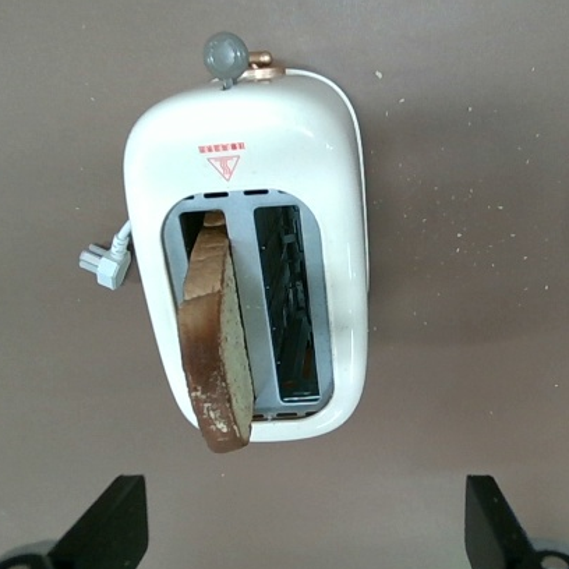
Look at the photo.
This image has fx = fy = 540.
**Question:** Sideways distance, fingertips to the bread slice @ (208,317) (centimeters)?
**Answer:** 5.3 left

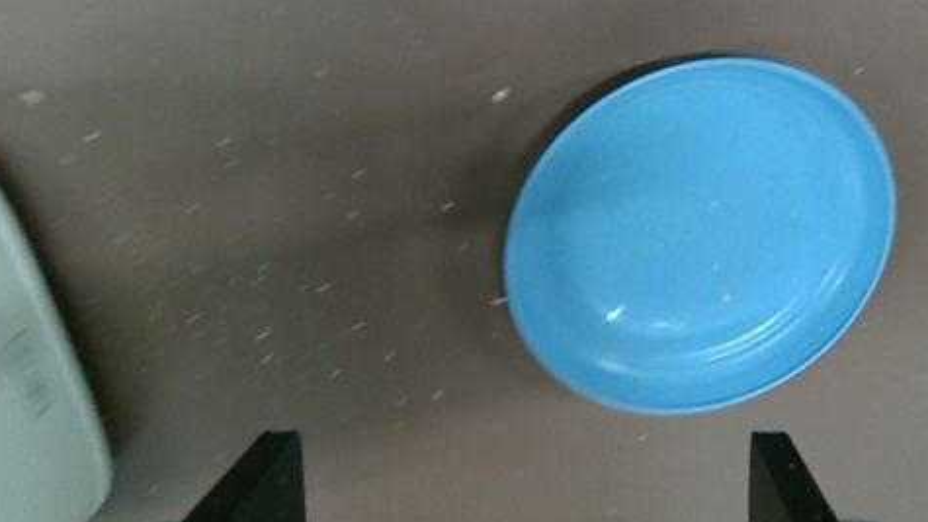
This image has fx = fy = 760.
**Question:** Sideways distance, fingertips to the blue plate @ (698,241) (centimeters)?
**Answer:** 7.3 right

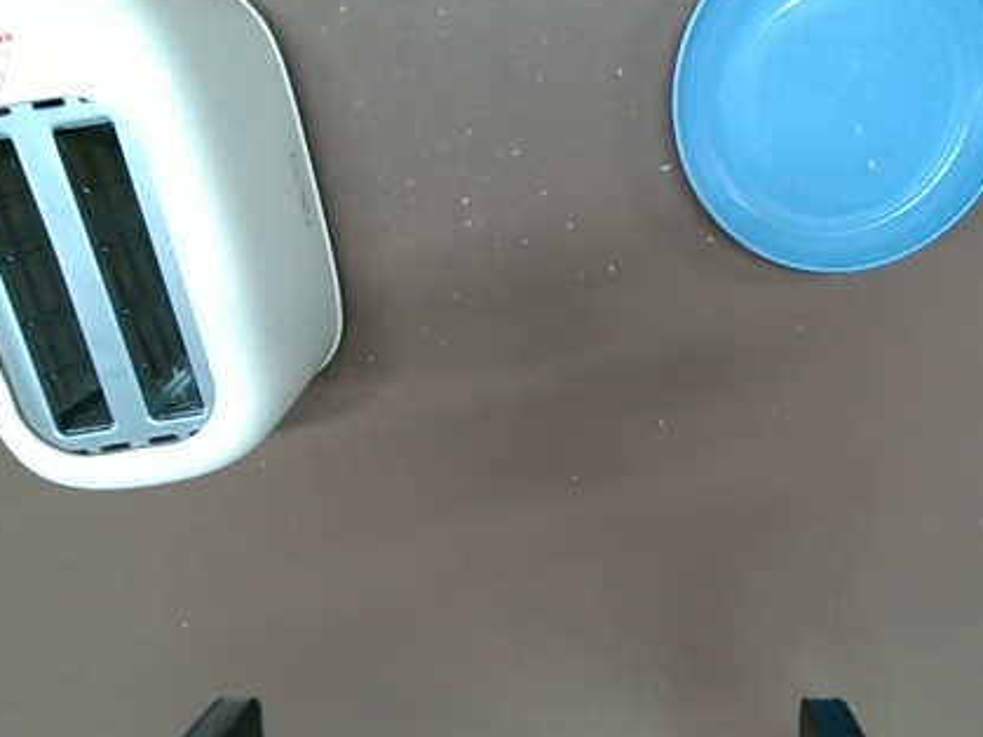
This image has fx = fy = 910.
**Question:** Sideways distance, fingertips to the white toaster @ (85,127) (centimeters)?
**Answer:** 20.0 left

